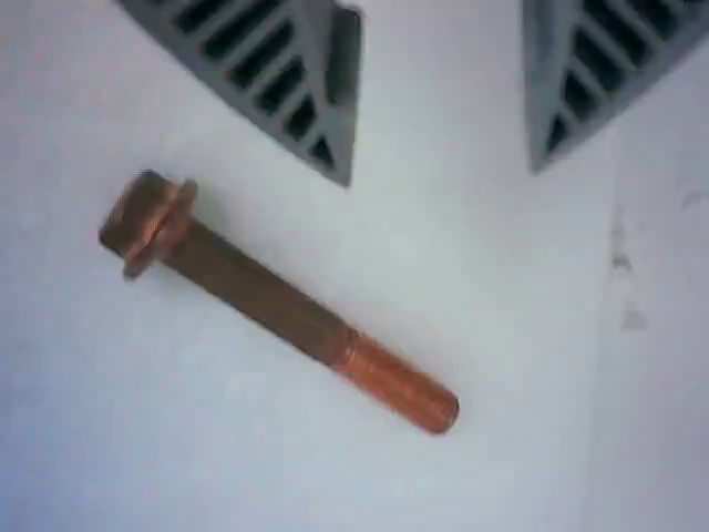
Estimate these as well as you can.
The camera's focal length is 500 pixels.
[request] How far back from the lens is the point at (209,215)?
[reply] About 23.4 cm from the camera.
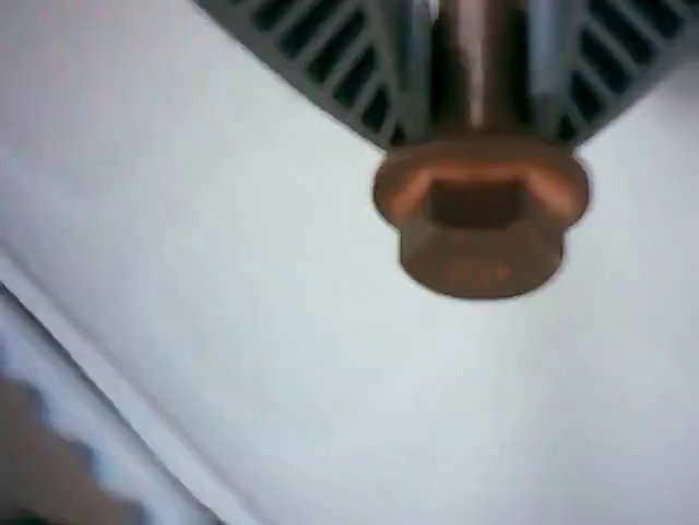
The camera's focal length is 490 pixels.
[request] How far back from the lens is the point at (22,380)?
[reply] About 19.6 cm from the camera.
